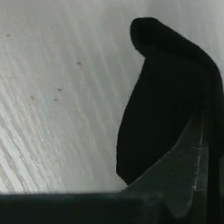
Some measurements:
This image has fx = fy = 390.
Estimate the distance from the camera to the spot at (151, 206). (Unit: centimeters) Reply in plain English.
Seen from the camera, the spot at (151, 206) lies at a depth of 3.5 cm.
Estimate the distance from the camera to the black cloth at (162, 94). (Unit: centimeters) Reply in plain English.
Seen from the camera, the black cloth at (162, 94) lies at a depth of 16.7 cm.
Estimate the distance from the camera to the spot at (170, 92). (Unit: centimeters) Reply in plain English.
Seen from the camera, the spot at (170, 92) lies at a depth of 16.5 cm.
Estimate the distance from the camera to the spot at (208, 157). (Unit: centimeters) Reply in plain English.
Seen from the camera, the spot at (208, 157) lies at a depth of 10.0 cm.
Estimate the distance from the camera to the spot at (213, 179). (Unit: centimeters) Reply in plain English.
Seen from the camera, the spot at (213, 179) lies at a depth of 8.8 cm.
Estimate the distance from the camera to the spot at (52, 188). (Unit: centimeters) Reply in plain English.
Seen from the camera, the spot at (52, 188) lies at a depth of 19.0 cm.
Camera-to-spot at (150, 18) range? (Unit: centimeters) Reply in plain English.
The distance between the lens and the spot at (150, 18) is 16.0 cm.
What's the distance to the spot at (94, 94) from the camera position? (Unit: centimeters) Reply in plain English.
From the lens, the spot at (94, 94) is about 17.3 cm away.
